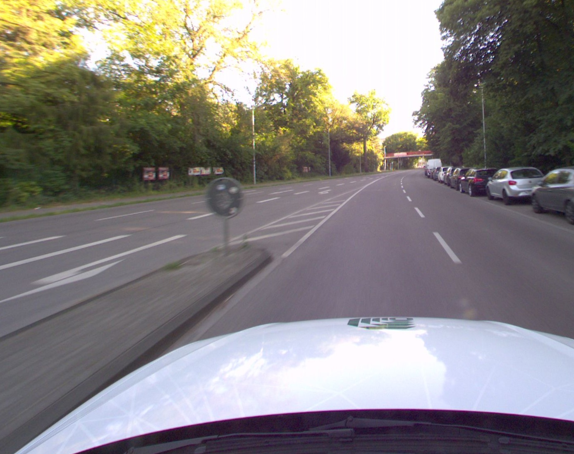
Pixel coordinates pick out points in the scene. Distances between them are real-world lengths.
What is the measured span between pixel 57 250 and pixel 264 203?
10063 millimetres

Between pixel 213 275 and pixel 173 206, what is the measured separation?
47.5 ft

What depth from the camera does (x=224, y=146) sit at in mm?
36655

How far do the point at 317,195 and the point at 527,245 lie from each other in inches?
685

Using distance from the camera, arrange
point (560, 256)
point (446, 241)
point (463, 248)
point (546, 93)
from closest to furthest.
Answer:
point (560, 256)
point (463, 248)
point (446, 241)
point (546, 93)

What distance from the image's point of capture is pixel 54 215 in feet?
57.0

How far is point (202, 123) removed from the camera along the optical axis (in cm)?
3139

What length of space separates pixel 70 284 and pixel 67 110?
66.1 feet

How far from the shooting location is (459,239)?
819 centimetres

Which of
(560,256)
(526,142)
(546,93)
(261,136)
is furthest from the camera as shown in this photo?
(261,136)

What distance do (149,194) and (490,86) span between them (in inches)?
901

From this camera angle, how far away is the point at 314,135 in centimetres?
6667

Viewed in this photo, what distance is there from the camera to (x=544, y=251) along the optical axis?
6564 mm

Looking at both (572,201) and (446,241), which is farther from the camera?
(572,201)

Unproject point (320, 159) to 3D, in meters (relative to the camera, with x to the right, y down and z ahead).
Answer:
(6.07, -11.46, 68.76)

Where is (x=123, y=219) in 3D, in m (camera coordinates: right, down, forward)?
(-5.27, -0.37, 15.16)

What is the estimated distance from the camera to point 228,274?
6.10 meters

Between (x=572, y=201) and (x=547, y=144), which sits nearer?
(x=572, y=201)

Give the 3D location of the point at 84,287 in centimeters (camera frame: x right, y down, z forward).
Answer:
(-265, 75, 642)

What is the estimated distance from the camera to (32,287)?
6.63 m

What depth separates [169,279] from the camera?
6.14 m

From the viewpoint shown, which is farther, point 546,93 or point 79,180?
point 79,180

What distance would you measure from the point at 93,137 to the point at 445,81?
62.5ft
